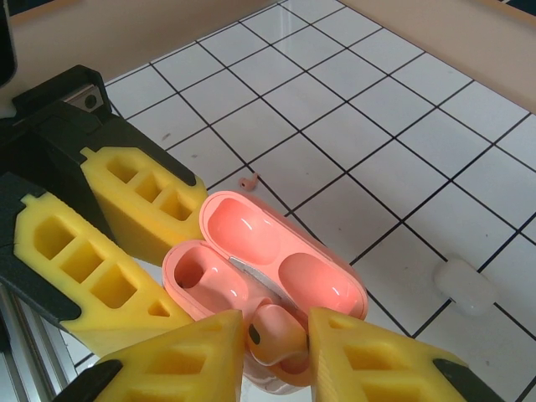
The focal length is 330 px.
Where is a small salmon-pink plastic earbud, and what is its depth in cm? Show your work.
Location: (276, 335)
Opposite edges: (271, 304), (280, 361)
Size in pixels = √((280 - 271)² + (361 - 304)²) = 58 px
Real size ≈ 1.5 cm
Depth = focal length × real size / size in pixels = 330 × 1.5 / 58 = 8.5 cm
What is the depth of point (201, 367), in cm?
7.0
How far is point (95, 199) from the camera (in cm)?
11.7
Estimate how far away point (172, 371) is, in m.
0.07
